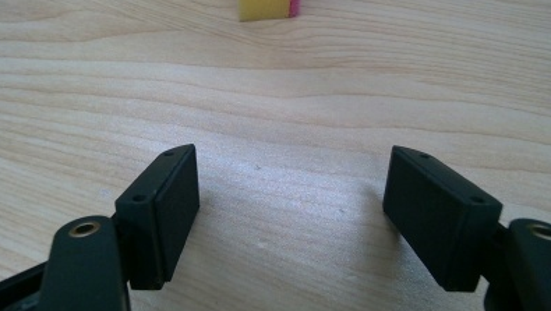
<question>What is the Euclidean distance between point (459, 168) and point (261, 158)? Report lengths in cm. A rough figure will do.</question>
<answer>It comes to 8 cm.</answer>
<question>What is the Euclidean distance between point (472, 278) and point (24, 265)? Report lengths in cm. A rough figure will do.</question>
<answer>It comes to 13 cm.</answer>
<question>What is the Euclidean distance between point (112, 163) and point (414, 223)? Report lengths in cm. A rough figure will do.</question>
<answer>It comes to 11 cm.</answer>
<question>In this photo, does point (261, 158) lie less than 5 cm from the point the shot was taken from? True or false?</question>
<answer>false</answer>
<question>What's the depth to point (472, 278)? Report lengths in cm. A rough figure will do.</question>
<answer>7 cm.</answer>
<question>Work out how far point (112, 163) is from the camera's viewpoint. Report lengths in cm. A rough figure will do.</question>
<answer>Somewhere near 11 cm.</answer>
